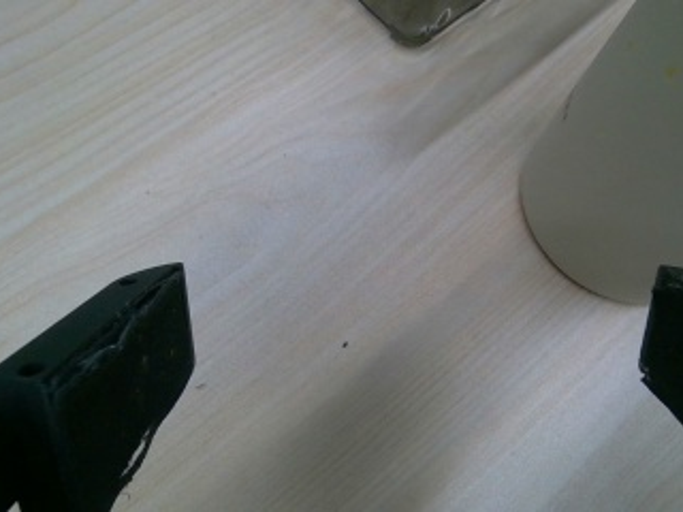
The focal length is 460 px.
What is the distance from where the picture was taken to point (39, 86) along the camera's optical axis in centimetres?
19.3

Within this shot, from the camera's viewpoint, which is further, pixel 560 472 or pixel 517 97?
pixel 517 97

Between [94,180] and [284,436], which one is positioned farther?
[94,180]

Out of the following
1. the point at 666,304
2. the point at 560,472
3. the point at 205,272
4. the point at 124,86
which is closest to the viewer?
the point at 666,304

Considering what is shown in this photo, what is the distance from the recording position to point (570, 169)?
5.41 inches

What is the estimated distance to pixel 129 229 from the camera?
17.5 centimetres

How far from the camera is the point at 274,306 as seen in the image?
0.164m

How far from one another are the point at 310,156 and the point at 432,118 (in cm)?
5.1

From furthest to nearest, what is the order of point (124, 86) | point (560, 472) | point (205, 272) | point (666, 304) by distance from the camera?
point (124, 86)
point (205, 272)
point (560, 472)
point (666, 304)

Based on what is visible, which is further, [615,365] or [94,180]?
[94,180]

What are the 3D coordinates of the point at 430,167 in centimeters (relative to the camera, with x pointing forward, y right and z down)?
(17.6, 3.4, -3.4)

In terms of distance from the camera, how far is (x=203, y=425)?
15.4cm

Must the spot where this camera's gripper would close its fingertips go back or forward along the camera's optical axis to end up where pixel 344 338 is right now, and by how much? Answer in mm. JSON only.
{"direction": "forward", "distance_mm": 47}

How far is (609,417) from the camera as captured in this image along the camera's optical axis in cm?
14.8

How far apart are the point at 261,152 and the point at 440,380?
10.8 centimetres

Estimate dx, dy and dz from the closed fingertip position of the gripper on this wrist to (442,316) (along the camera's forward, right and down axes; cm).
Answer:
(4.8, 1.8, 1.4)

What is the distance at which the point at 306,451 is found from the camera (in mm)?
150

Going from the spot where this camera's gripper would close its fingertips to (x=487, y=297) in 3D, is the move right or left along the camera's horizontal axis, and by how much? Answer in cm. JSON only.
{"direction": "right", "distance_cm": 3.4}

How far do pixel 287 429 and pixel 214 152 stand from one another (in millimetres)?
106

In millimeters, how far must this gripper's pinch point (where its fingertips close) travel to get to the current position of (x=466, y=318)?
56

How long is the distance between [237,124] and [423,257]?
8.9 cm

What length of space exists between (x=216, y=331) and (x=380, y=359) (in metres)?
0.057

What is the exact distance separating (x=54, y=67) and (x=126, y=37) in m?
0.031

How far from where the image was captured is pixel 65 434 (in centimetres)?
6.0

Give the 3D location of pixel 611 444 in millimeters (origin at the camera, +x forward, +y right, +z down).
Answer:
(146, 89, 62)

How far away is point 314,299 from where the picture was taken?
0.164m

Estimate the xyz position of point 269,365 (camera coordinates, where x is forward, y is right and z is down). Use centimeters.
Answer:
(15.9, -2.4, 3.7)
